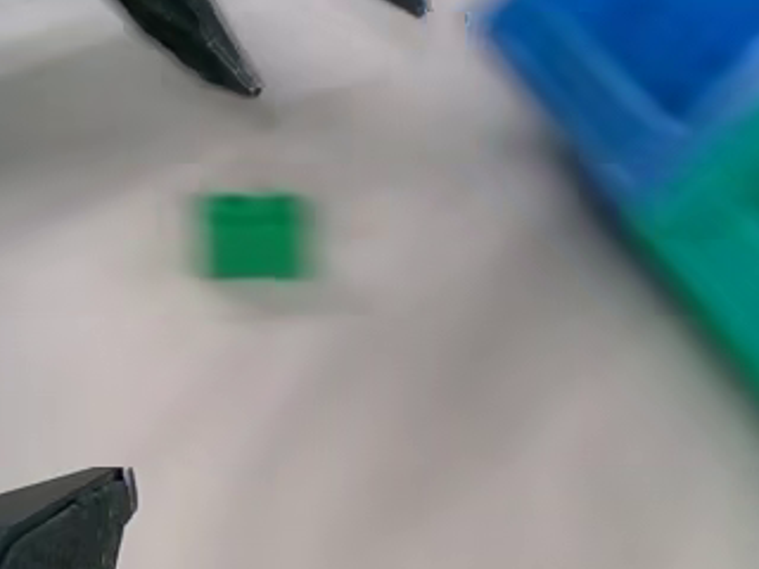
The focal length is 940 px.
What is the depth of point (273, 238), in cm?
27.5
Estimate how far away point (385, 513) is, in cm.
22.9
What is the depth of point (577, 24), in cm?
33.3
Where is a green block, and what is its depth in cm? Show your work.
Pixel: (254, 233)
Edges: (205, 237), (307, 237)
Size in pixels = 307 - 205 = 102 px
True size ≈ 3.0 cm
Distance = focal length × true size / size in pixels = 940 × 3.0 / 102 = 27.6 cm
